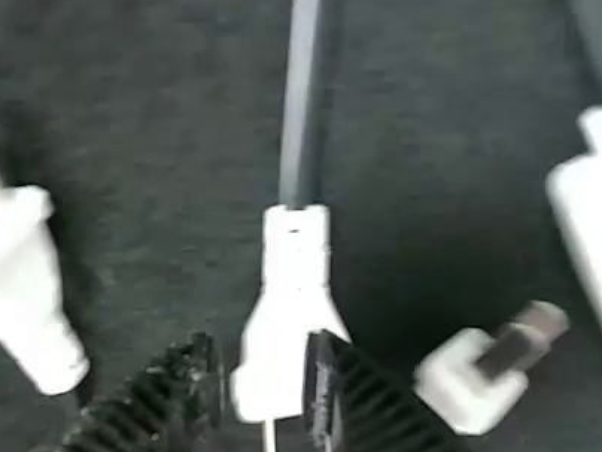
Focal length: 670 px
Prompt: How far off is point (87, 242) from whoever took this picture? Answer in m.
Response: around 0.117 meters

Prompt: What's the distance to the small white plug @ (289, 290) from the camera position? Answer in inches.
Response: around 4.7 inches

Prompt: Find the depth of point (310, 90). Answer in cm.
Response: around 10.6 centimeters

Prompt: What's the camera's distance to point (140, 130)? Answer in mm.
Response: around 108 millimeters

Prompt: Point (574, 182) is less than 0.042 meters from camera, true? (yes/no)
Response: no

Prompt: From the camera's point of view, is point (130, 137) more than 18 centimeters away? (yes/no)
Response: no

